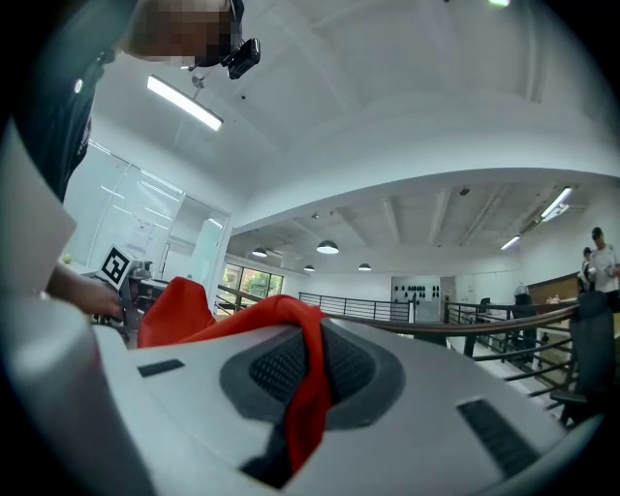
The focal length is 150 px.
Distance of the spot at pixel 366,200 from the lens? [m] It's about 1.60 meters away.
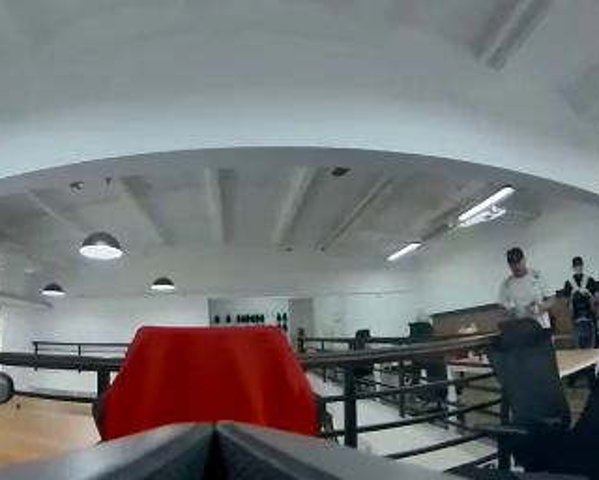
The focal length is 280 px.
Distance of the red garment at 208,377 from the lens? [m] It's about 0.42 meters away.
